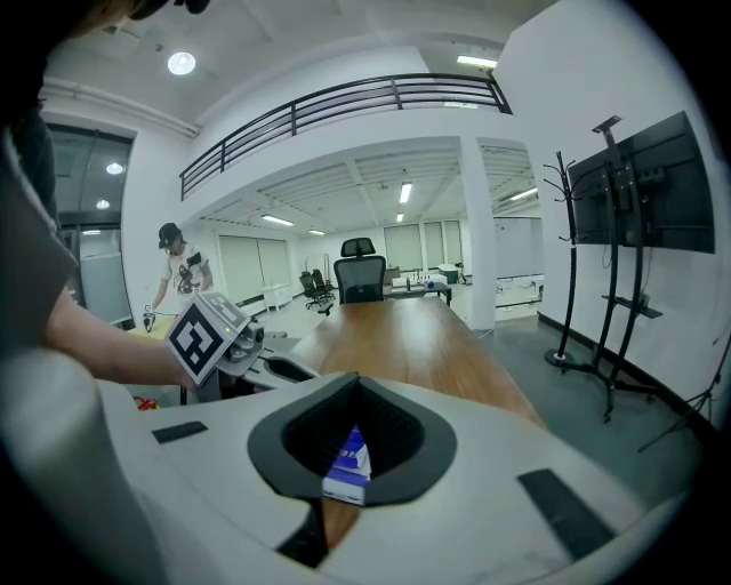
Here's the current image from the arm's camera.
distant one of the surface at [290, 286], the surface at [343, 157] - The surface at [290, 286]
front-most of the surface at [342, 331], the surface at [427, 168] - The surface at [342, 331]
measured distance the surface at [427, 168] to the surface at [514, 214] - 3.85 m
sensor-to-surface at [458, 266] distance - 5.12 m
